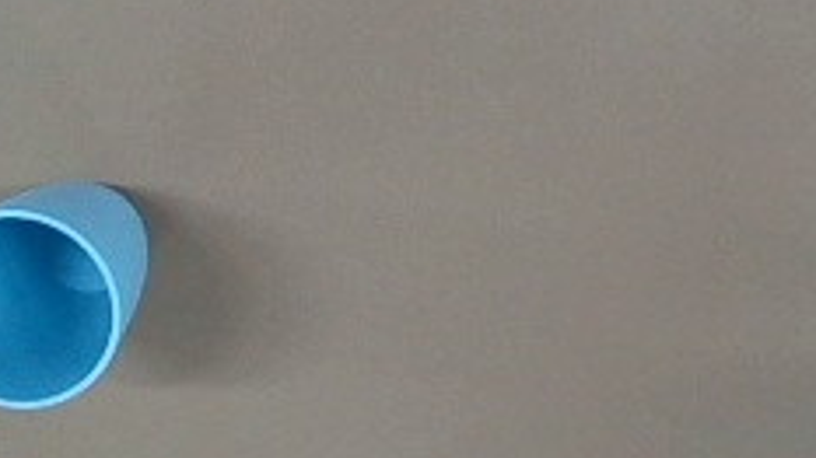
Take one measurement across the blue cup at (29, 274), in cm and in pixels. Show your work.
Physical span ≈ 8.2 cm
Endpoints: (29, 194), (29, 407)
Span in pixels = 407 − 194 = 213 px
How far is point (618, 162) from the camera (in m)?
0.610
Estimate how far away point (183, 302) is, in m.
0.621
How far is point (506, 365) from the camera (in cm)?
62.7
